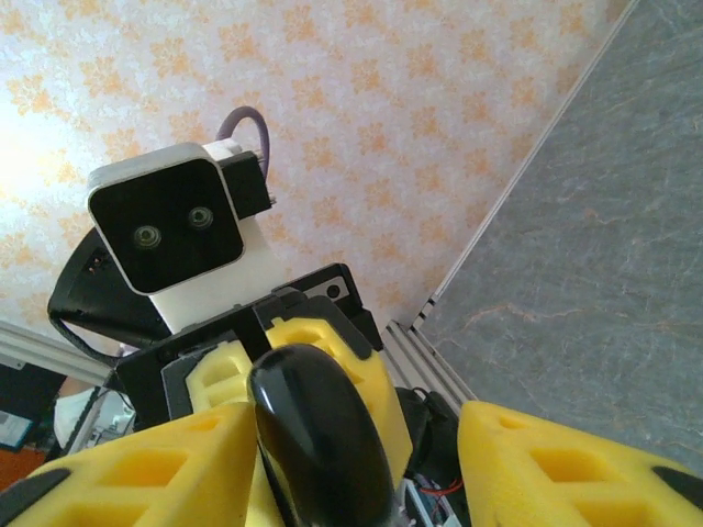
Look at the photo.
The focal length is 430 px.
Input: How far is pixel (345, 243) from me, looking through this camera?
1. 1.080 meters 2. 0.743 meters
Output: 2. 0.743 meters
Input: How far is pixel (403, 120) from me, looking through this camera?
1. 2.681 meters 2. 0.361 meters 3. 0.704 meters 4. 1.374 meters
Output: 3. 0.704 meters
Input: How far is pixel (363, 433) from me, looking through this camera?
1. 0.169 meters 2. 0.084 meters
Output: 2. 0.084 meters
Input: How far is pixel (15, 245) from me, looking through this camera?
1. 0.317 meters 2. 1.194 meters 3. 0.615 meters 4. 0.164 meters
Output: 3. 0.615 meters
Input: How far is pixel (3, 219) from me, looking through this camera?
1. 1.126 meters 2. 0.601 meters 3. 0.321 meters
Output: 2. 0.601 meters
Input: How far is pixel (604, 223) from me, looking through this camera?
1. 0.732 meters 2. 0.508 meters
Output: 2. 0.508 meters
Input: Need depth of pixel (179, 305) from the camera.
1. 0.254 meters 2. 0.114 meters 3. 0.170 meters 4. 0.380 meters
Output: 3. 0.170 meters
